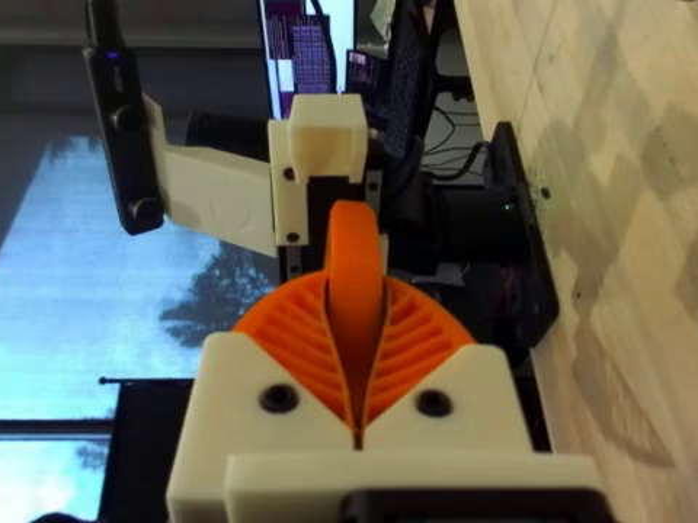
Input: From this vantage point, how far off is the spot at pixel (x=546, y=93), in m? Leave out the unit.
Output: 0.40
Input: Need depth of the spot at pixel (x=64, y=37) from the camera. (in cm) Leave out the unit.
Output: 258
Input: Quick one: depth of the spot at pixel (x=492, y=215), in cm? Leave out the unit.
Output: 42
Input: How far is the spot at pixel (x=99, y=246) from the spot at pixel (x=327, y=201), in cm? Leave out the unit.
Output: 219
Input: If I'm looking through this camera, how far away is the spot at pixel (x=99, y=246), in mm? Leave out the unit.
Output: 2214
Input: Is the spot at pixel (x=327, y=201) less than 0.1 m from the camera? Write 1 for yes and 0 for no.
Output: 0
